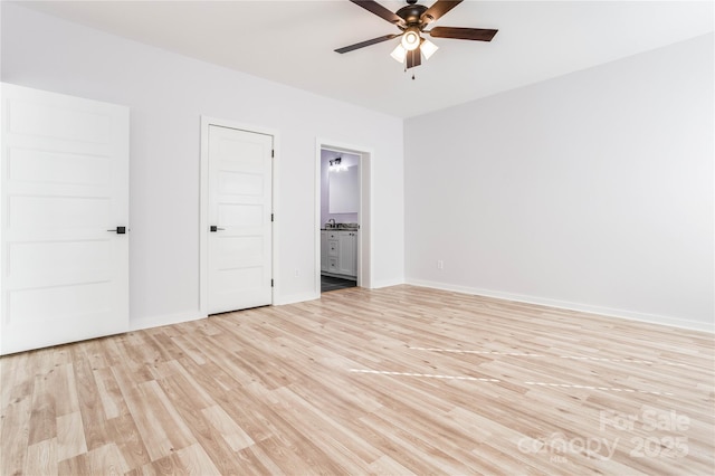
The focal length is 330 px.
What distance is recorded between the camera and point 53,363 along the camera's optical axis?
2.48 meters

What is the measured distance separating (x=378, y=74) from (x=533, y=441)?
3906mm

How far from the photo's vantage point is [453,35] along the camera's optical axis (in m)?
2.76

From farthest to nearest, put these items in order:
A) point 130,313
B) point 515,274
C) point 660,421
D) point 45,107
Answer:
point 515,274 > point 130,313 > point 45,107 > point 660,421

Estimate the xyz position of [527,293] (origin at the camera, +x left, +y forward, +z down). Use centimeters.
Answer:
(-228, 448, 74)

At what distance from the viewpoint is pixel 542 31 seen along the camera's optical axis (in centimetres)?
314

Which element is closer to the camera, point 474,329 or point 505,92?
point 474,329

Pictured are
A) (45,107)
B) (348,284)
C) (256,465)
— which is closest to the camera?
(256,465)

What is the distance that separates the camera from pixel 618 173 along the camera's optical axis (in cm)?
377

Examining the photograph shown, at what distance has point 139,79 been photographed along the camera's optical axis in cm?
334

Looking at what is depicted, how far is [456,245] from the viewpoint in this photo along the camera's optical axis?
206 inches

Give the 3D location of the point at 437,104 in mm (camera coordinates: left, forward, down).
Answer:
(-1231, 5152, -2058)

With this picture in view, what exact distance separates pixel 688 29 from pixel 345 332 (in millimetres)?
4327

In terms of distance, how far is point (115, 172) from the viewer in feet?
10.1

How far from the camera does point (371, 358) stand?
2600 millimetres

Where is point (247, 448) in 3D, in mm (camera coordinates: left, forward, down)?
(501, 1522, 959)

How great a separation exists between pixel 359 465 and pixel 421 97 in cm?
465

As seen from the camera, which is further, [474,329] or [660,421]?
[474,329]

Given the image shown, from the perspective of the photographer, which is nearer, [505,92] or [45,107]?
[45,107]

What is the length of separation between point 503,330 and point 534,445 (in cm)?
184

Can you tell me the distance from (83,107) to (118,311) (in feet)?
6.03

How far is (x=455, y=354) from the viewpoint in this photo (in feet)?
8.71

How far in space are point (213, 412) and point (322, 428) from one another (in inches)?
24.4
